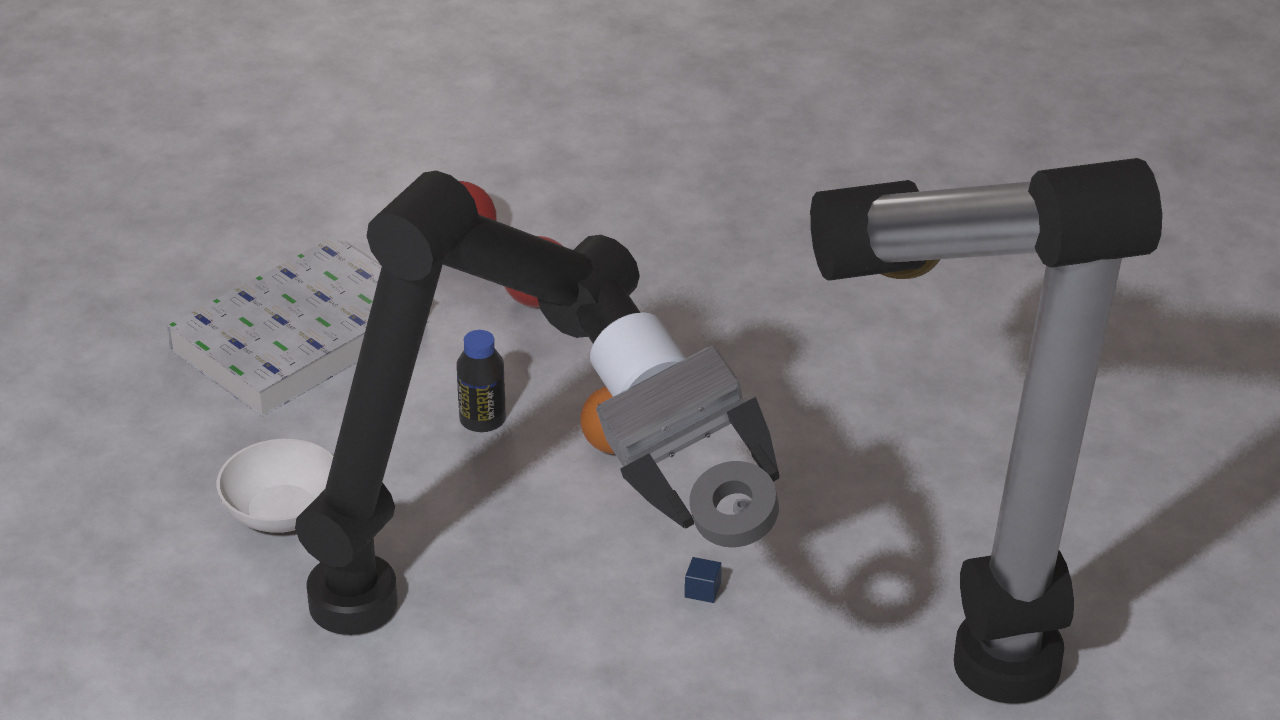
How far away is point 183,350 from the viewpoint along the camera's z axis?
105.14 inches

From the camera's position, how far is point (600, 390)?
8.347ft

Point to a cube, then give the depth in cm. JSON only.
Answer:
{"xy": [703, 579], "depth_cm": 238.2}

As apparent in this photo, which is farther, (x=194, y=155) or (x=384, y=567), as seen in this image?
(x=194, y=155)

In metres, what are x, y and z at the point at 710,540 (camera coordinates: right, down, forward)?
(0.056, 0.143, 2.048)

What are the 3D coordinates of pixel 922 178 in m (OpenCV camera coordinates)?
(0.320, -0.205, 2.934)

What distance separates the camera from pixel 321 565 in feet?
7.823

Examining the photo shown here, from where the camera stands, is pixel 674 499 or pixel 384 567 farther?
pixel 384 567

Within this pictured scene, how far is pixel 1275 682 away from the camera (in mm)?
2319

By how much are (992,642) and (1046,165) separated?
2.732ft

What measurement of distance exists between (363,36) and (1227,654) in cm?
136.8

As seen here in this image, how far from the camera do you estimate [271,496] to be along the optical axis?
98.62 inches

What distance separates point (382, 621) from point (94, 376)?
48.7 centimetres

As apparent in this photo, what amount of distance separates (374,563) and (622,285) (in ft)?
1.210

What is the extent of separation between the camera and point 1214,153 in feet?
9.760

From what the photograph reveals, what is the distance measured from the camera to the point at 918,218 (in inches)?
80.84

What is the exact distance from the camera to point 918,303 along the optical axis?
9.032ft

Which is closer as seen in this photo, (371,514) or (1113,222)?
(1113,222)
